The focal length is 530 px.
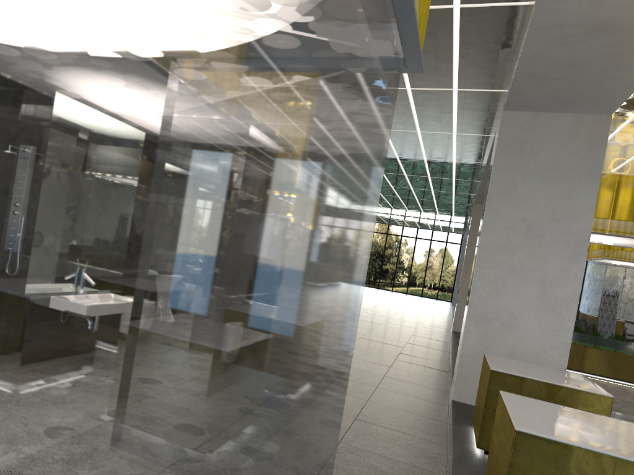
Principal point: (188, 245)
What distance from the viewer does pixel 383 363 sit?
12103mm

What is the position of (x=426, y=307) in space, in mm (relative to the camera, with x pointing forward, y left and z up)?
(33900, -15233, -3952)

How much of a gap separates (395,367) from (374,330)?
19.9ft

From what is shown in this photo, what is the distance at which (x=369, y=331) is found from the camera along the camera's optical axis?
17.3m

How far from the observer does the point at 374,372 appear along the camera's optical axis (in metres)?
11.0

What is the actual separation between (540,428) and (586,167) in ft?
22.2

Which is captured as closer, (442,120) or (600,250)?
(442,120)

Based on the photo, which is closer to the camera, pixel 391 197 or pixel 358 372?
pixel 358 372

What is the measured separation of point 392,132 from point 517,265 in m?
6.24

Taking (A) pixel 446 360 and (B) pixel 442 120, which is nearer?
(B) pixel 442 120

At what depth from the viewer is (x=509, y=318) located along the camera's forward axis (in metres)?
9.38

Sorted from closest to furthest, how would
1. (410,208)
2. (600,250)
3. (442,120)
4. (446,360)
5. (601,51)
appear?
(601,51) < (442,120) < (446,360) < (600,250) < (410,208)

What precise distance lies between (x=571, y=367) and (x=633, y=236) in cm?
411

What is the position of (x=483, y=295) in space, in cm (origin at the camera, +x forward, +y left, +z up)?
(957, -534, -91)

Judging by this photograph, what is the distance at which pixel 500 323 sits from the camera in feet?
31.0

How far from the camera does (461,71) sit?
31.1ft

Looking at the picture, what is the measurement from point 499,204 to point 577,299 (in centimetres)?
200

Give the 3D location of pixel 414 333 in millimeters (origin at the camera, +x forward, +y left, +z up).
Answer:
(18979, -8102, -3147)

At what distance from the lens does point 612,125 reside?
11.0m

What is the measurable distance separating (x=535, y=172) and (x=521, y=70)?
244 centimetres

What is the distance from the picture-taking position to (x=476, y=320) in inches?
378

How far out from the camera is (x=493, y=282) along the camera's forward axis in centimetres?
952

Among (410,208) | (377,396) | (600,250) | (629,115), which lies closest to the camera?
(377,396)
